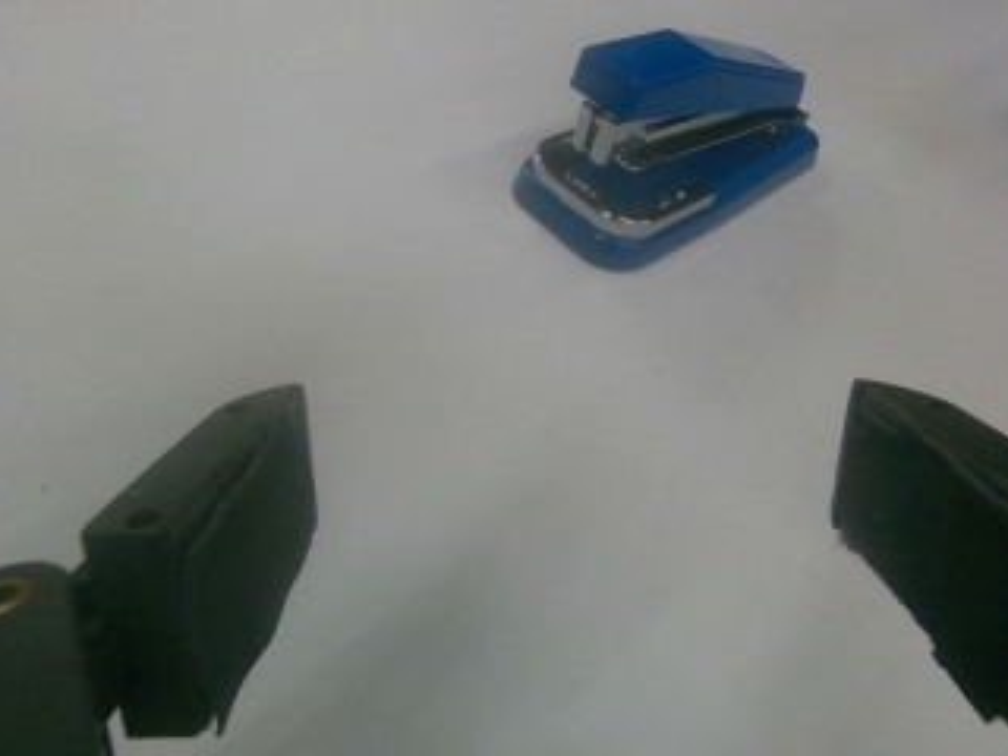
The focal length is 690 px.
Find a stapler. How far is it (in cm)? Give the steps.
Position in the image: (691, 137)
Edges: (526, 209), (779, 62)
Span in the image = √((779 - 526)² + (209 - 62)²) = 293 px
Actual span ≈ 10.4 cm
Distance = focal length · actual span / span in the image = 690 · 10.4 / 293 = 24.5 cm
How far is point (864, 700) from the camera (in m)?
0.147
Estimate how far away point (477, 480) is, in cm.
16.8
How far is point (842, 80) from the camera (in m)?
0.348
